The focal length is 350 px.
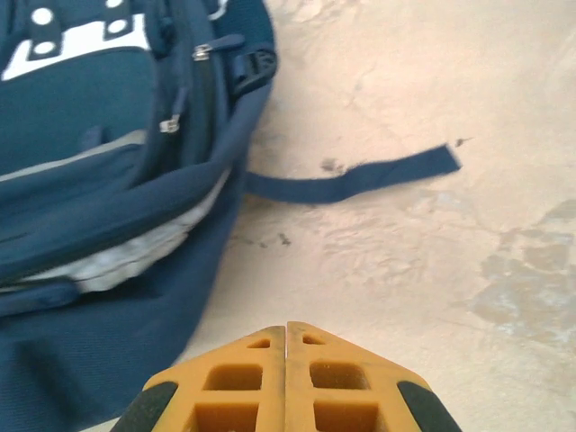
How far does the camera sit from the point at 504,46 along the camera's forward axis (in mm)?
346

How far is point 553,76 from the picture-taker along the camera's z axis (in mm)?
322

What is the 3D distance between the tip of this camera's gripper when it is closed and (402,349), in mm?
153

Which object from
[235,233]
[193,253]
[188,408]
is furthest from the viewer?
[235,233]

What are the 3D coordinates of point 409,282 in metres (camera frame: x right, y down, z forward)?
(0.082, 0.046, 0.240)

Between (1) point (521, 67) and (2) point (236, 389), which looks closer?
(2) point (236, 389)

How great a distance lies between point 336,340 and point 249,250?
0.602 ft

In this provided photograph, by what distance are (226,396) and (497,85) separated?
36.3cm

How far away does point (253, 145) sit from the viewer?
307 millimetres

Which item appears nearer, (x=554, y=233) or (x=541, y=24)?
(x=554, y=233)

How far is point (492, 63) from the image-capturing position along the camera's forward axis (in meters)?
0.335

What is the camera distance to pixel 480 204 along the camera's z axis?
0.265m

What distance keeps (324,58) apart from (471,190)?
195 mm

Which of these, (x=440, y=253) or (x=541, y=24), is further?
(x=541, y=24)

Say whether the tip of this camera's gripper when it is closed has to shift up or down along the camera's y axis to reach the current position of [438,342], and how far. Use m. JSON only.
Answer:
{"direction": "down", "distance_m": 0.045}

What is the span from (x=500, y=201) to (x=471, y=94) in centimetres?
11.3

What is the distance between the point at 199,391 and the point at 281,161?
0.810 feet

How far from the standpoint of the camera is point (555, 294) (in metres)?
0.230

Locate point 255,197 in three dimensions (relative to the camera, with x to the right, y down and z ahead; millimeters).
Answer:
(-28, -14, 281)

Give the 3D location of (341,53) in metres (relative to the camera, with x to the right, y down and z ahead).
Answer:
(0.053, -0.165, 0.357)

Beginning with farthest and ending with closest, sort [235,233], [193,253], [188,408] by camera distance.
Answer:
1. [235,233]
2. [193,253]
3. [188,408]

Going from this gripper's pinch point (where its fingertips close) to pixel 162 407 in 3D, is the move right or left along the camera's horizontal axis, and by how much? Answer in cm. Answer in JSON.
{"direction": "left", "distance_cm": 2.2}

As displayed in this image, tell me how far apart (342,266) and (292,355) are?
7.05 inches

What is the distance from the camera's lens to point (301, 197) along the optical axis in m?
0.275

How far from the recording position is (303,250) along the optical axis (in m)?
0.257

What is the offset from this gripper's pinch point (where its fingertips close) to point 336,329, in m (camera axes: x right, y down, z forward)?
(0.029, 0.039, 0.136)

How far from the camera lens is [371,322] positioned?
0.754 ft
